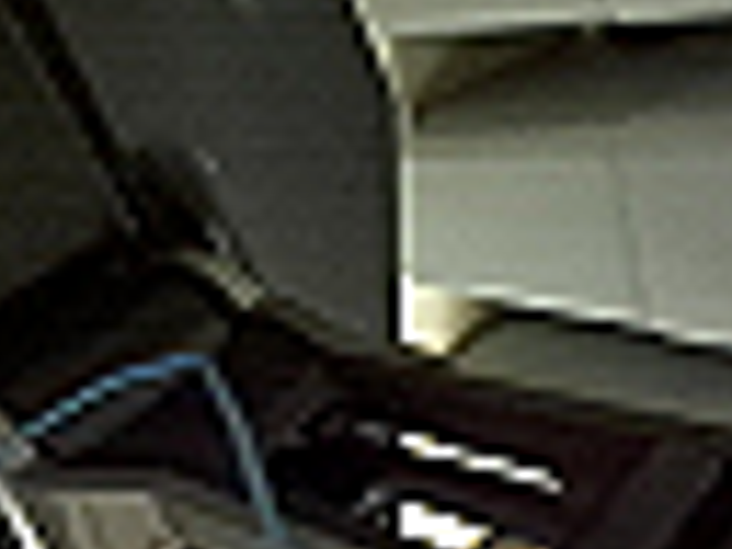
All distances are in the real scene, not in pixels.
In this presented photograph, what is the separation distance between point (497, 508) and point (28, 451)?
22.9 centimetres

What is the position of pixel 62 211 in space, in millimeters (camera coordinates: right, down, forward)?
(-183, -38, 619)

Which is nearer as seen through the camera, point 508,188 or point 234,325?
point 234,325

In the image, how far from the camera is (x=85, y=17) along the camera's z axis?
609mm

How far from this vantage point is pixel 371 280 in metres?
0.747

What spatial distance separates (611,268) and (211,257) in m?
0.544

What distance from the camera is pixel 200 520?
0.415 metres

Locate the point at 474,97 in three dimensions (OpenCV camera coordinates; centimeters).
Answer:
(12.5, -20.5, 119.3)

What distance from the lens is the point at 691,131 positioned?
900mm

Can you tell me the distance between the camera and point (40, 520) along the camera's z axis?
19.14 inches

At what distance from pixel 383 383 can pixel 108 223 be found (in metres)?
0.258

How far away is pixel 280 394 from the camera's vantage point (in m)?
0.469

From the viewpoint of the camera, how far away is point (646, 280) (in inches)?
38.92

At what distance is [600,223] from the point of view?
99.4 centimetres

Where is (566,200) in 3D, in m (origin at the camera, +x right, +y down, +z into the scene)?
(0.193, -0.073, 1.012)

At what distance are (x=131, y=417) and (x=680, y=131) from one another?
1.953 ft

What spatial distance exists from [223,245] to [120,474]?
251 mm

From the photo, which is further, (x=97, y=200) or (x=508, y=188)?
(x=508, y=188)

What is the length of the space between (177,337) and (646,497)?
0.884 feet

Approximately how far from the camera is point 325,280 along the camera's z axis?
2.352ft
